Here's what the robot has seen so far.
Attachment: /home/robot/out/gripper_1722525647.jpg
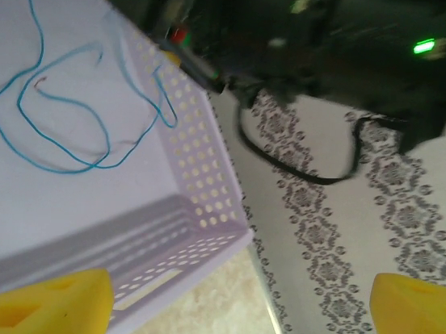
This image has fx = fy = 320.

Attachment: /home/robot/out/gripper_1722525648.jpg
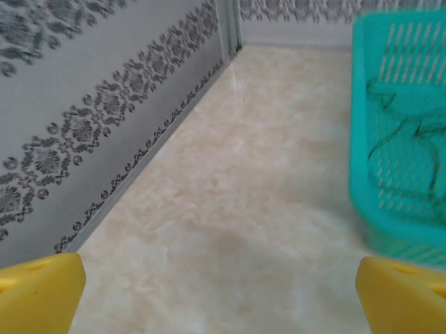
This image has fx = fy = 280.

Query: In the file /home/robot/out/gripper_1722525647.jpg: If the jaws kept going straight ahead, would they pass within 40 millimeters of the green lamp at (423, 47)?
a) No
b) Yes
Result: a)
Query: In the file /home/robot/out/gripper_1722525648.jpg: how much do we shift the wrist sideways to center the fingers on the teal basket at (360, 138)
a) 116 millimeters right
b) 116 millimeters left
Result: a)
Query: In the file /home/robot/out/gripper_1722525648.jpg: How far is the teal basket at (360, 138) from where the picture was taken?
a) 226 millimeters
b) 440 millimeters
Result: a)
